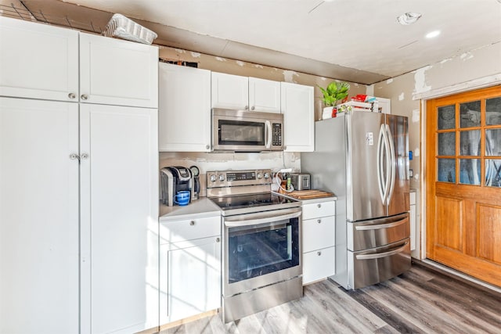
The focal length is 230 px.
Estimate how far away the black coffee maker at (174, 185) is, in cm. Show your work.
Edges: (174, 166), (174, 205)
True size ≈ 35.2 cm
Size in pixels = 205 - 166 = 39 px
Distance = focal length · true size / size in pixels = 230 · 35.2 / 39 = 207.6 cm
